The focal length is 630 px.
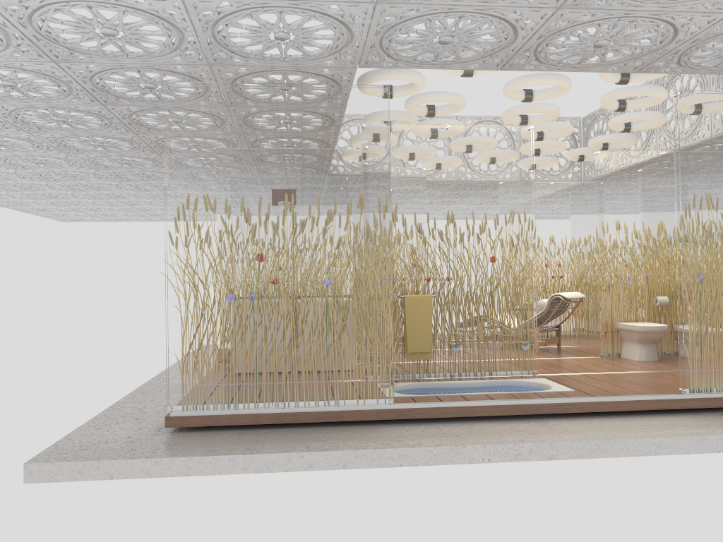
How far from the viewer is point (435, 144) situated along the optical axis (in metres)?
6.42

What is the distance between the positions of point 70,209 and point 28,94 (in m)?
9.81

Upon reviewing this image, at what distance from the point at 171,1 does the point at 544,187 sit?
7.75 m

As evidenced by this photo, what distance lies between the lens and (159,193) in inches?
488

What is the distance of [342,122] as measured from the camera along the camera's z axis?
5076 millimetres

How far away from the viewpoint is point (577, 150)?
10181 millimetres

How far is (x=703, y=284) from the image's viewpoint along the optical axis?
17.6 feet

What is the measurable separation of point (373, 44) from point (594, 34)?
1.63m

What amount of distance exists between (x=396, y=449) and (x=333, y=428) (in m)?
0.77

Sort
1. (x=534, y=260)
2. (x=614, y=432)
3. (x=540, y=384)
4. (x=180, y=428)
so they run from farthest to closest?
1. (x=534, y=260)
2. (x=540, y=384)
3. (x=180, y=428)
4. (x=614, y=432)

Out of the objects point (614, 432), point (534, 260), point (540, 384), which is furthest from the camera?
point (534, 260)

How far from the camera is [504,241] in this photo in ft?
21.3

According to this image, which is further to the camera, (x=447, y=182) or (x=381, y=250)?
(x=447, y=182)

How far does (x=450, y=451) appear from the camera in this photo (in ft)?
14.6

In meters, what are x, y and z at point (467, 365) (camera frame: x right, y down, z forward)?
(1.08, 0.97, 6.42)

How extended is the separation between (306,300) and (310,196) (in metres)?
0.84

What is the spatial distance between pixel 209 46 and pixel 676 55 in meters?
3.69

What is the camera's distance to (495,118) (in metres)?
11.7

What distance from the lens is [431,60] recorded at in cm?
507

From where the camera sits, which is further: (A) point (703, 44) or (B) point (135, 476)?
(A) point (703, 44)

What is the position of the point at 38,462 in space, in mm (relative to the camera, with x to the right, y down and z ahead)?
(-2155, 1279, 4177)

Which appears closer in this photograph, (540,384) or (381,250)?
(381,250)

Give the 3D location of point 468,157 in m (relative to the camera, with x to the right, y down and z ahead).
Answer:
(1.10, -1.18, 6.45)
